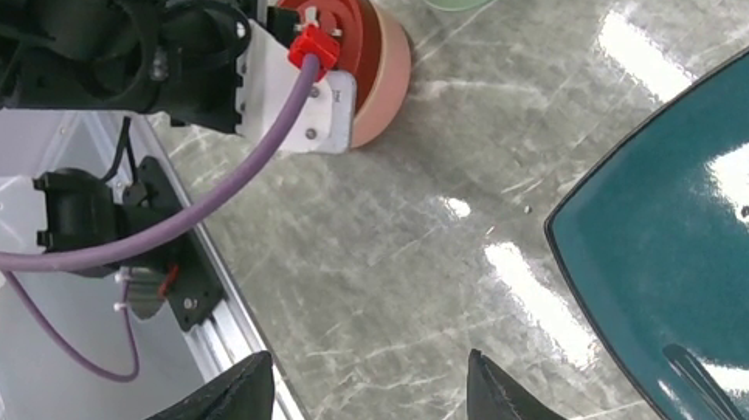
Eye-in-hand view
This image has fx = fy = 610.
Determine if the end effector, advanced 80 centimeters along its pointing direction, would still be short of the red lid @ (x=343, y=8).
[a] Yes
[b] No
-> b
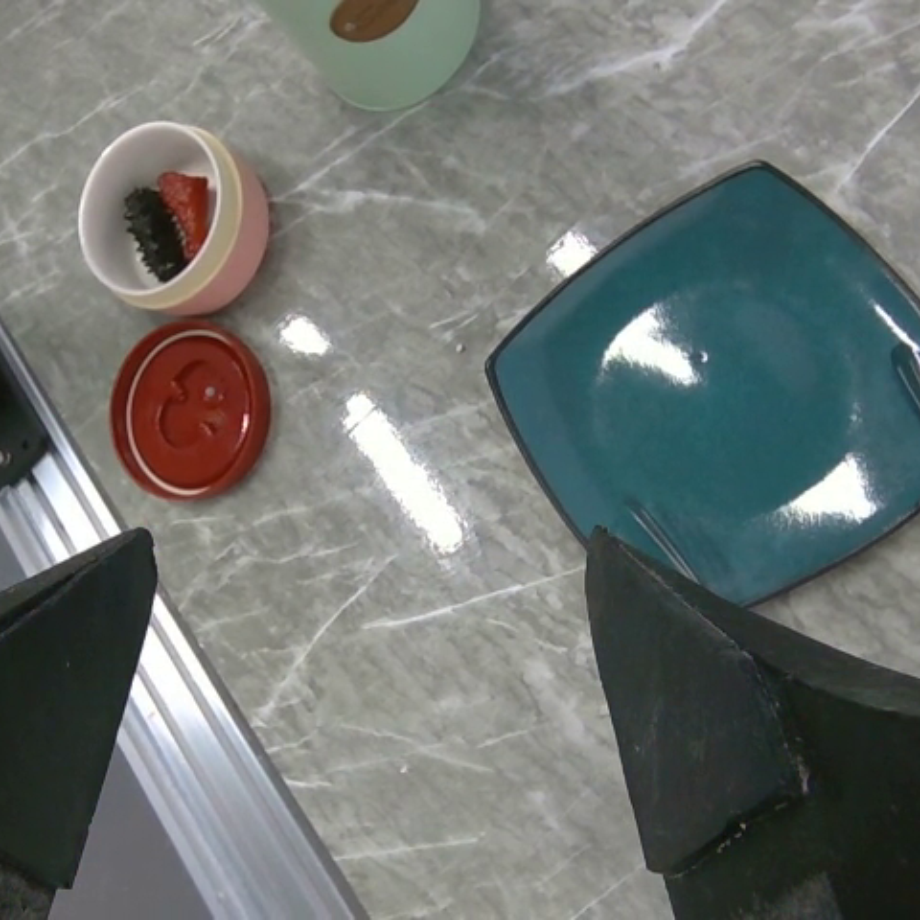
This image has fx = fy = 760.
Determine if the end effector, advanced 41 centimeters along its pointing direction, would still be short of the red lid @ (x=192, y=397).
[a] Yes
[b] No
-> b
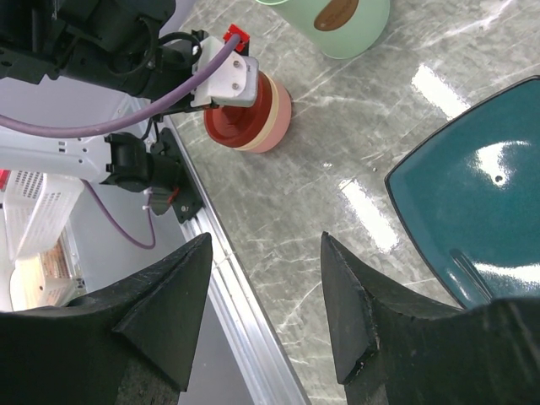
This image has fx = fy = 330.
Determine if the end effector, advanced 50 centimeters along its pointing direction, would still be short of the red lid @ (x=233, y=126).
[a] No
[b] Yes
-> a
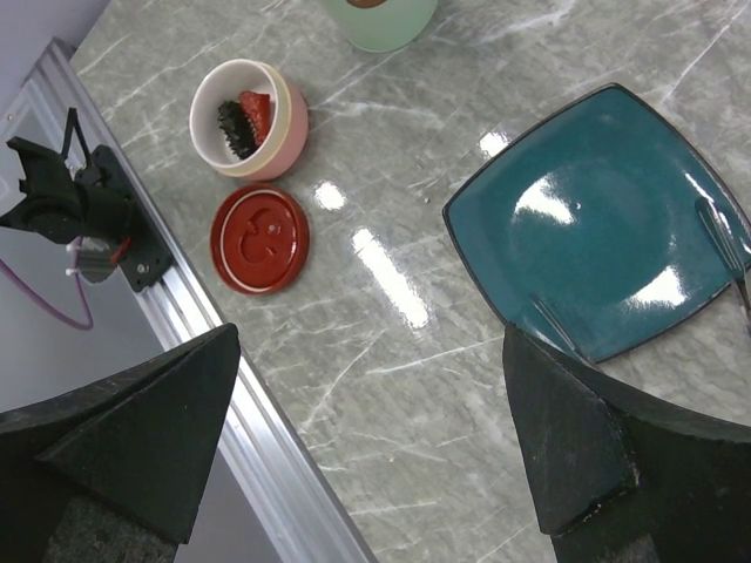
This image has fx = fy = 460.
Determine if the end effector, advanced 55 centimeters along its pointing direction, would still be short of the red lid @ (x=259, y=229).
[a] Yes
[b] No
-> b
